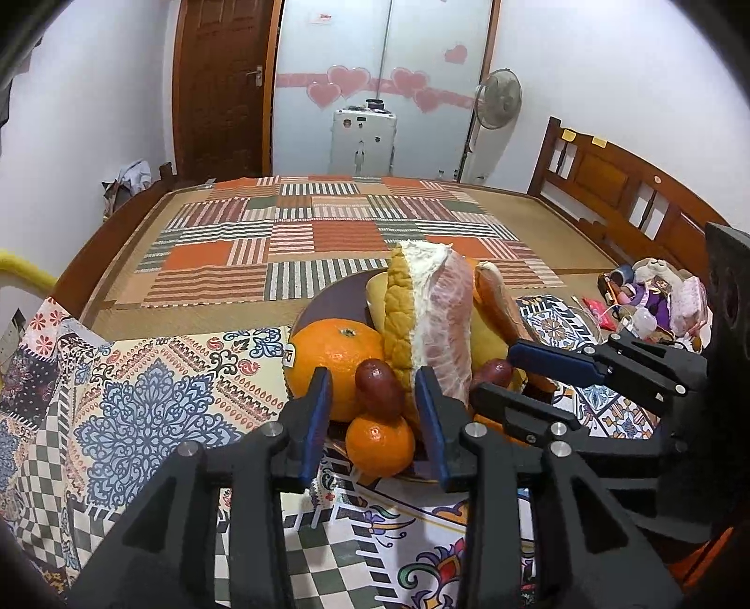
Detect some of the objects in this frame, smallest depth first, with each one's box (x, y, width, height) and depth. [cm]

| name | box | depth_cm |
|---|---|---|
| large orange fruit | [345, 414, 70, 63] | 11.6 |
| large orange fruit | [285, 319, 99, 104] | 14.3 |
| dark round plate | [291, 269, 144, 213] | 23.4 |
| patchwork bed mat | [115, 176, 448, 132] | 69.8 |
| white cabinet | [329, 106, 68, 71] | 146.9 |

